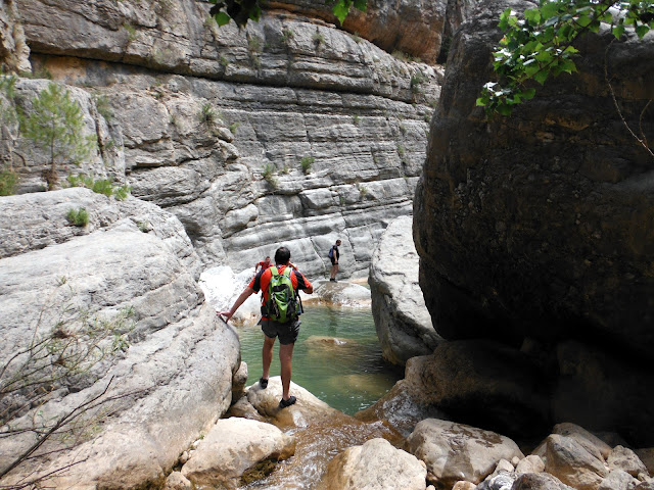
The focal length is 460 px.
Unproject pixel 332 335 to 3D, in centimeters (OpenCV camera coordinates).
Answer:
(11, 185, 936)

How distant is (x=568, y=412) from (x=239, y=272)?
34.5 feet

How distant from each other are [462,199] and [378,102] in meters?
14.8

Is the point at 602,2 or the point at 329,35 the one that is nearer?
the point at 602,2

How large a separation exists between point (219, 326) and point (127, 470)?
194 centimetres

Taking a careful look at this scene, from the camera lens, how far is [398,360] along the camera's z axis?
712 centimetres

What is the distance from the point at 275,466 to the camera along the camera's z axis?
369 cm

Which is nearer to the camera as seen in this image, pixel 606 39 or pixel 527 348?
pixel 606 39

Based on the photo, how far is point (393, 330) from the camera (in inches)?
285

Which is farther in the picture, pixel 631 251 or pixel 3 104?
pixel 3 104

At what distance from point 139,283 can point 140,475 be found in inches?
62.5

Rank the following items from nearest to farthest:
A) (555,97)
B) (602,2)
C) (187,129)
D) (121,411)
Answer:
(602,2), (121,411), (555,97), (187,129)

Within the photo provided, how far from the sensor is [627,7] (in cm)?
228

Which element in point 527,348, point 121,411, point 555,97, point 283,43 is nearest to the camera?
point 121,411

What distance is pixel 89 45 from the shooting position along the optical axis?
39.6ft

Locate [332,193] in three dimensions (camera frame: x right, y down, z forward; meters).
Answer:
(0.20, -1.87, 16.58)

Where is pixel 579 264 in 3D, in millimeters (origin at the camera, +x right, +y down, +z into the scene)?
(2306, 182, 4180)

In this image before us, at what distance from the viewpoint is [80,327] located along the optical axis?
334cm

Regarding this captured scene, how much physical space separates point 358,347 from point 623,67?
5.99 meters

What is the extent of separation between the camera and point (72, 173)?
237 inches

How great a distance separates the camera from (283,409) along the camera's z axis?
467cm

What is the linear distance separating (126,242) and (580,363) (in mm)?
4563

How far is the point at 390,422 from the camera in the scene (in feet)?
16.2
